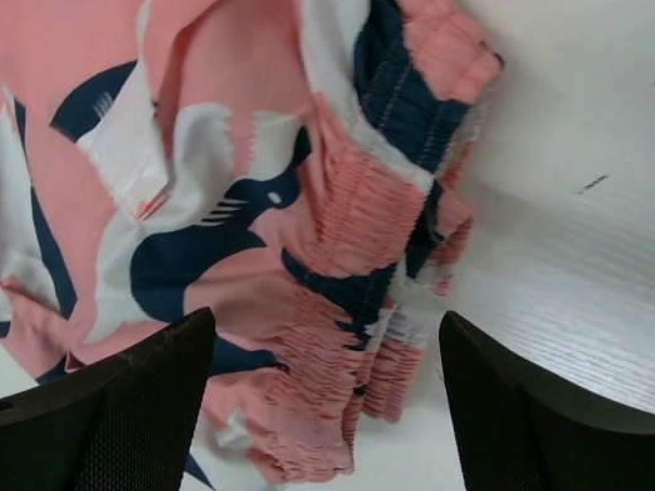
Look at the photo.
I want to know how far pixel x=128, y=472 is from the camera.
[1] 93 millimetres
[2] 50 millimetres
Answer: 1
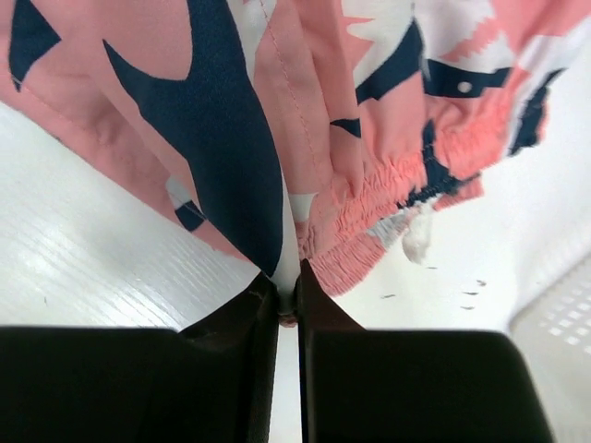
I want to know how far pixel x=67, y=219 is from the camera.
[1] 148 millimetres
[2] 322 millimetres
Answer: 1
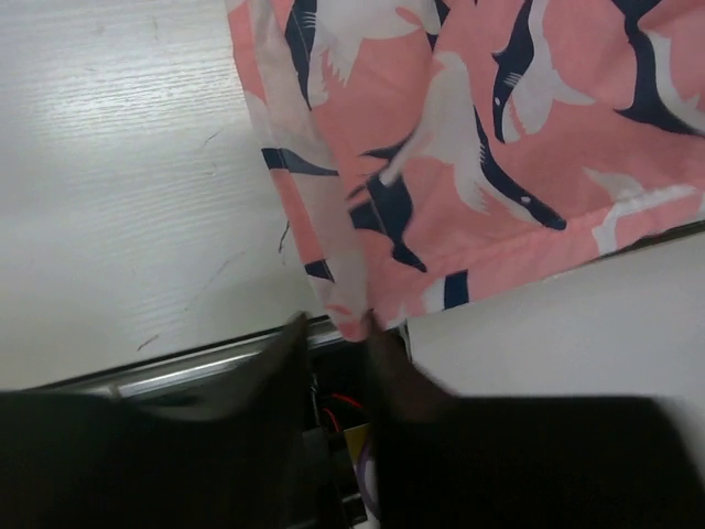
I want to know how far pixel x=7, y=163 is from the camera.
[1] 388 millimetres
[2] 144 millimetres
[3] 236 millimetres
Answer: 3
